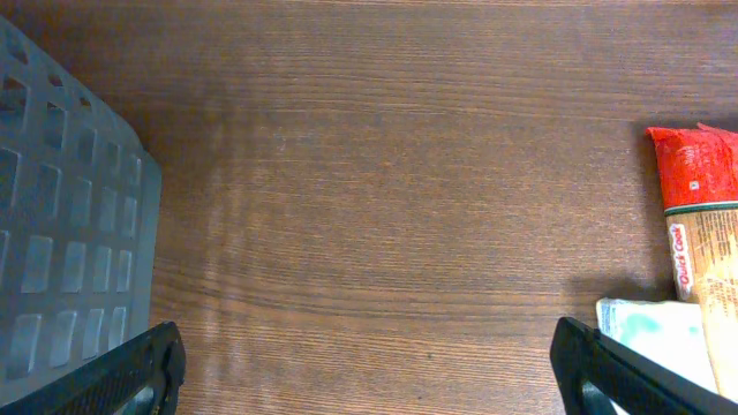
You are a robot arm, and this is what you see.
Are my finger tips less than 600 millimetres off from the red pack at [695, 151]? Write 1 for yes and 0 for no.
1

